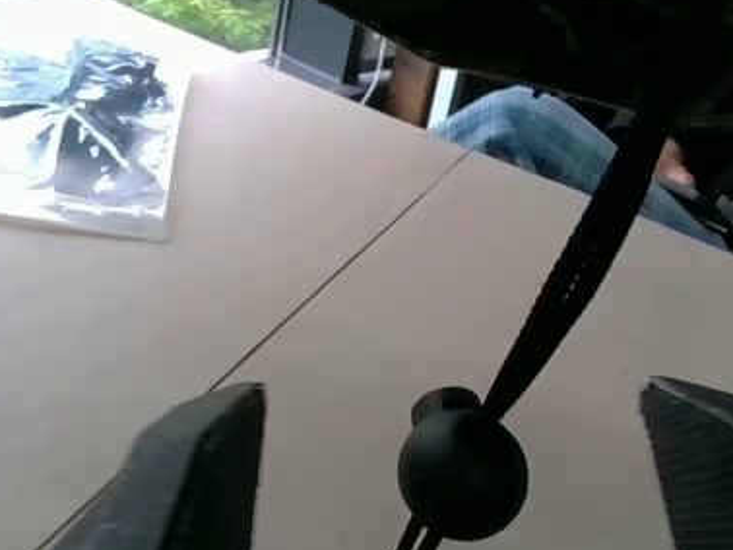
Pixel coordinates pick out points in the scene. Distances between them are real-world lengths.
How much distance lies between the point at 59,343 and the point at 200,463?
0.269 meters

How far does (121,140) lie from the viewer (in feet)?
1.533

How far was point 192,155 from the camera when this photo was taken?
484 millimetres

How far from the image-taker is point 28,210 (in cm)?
38.7

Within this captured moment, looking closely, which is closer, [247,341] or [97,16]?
[247,341]

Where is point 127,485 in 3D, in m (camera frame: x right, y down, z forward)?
(-0.023, 0.020, 0.071)

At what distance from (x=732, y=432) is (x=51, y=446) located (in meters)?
0.249

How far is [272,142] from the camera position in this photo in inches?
20.86

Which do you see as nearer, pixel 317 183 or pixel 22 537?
pixel 22 537

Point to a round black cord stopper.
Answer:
(462,461)

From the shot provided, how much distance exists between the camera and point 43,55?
0.541 metres

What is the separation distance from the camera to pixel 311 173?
1.654 feet

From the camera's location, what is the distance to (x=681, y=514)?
0.091m

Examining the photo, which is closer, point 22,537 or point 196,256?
point 22,537

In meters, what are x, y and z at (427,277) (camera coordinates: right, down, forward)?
(0.034, 0.002, 0.429)

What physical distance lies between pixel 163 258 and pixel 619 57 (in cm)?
33.1

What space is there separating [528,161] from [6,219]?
431 mm

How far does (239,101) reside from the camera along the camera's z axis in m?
0.574
